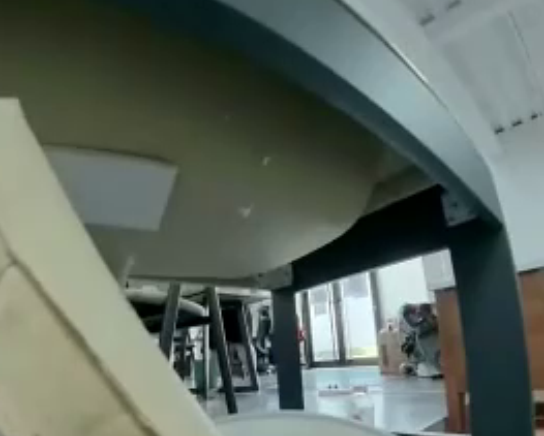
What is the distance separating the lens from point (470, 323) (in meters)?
0.281

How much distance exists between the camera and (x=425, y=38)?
210.1 cm

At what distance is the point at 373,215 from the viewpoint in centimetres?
42.6

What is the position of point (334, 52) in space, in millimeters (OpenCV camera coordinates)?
(27, -77, 142)

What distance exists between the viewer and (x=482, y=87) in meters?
2.784

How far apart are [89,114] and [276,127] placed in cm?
10.0

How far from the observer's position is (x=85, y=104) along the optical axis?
0.450 ft

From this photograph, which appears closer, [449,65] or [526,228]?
[449,65]

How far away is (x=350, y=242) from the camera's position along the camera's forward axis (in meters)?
0.448

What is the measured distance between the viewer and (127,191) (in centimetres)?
17.5

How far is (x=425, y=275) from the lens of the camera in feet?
12.092

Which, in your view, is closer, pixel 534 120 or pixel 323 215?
pixel 323 215

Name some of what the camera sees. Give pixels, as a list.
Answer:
- packet (46,360)

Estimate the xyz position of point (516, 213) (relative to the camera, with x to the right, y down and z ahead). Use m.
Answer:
(2.719, -0.201, 3.048)

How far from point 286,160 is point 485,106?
377.1 cm

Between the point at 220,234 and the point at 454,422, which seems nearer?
the point at 220,234

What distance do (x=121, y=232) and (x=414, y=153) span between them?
193mm

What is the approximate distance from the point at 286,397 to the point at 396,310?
4.299 metres
